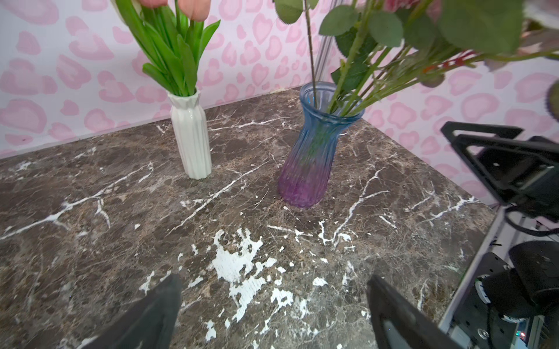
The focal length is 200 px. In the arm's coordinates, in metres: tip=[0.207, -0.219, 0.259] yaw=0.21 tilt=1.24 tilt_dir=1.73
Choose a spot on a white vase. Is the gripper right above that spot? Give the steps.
White vase: at (187, 112)
Going straight down, the gripper lands at: (247, 343)
Offset right in the picture ≈ -0.133 m
Offset up in the picture ≈ 0.270 m
Picture right, in the arm's axes = (cos(yaw), sin(yaw)) = (cos(0.21), sin(0.21)) = (0.978, 0.208)
Picture up, in the arm's axes = (-sin(yaw), cos(yaw)) = (-0.208, 0.978)
Move = offset right × picture right + offset up × picture up = -0.133 × (0.978, 0.208) + 0.270 × (-0.208, 0.978) = (-0.186, 0.236) m
New position = tip + move = (0.207, -0.219) + (-0.186, 0.236) = (0.021, 0.017) m
Distance to move = √((-0.186)² + 0.236²) = 0.300 m
Lined up (within 0.02 m)? 0.300 ≥ 0.02, so no
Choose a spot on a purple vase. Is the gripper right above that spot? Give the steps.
Purple vase: at (305, 170)
Going straight down, the gripper lands at: (247, 343)
Offset right in the picture ≈ 0.081 m
Offset up in the picture ≈ 0.222 m
Picture right, in the arm's axes = (cos(yaw), sin(yaw)) = (cos(0.21), sin(0.21)) = (0.978, 0.208)
Picture up, in the arm's axes = (-sin(yaw), cos(yaw)) = (-0.208, 0.978)
Move = offset right × picture right + offset up × picture up = 0.081 × (0.978, 0.208) + 0.222 × (-0.208, 0.978) = (0.033, 0.234) m
New position = tip + move = (0.207, -0.219) + (0.033, 0.234) = (0.240, 0.015) m
Distance to move = √(0.033² + 0.234²) = 0.236 m
Lined up (within 0.02 m)? 0.236 ≥ 0.02, so no
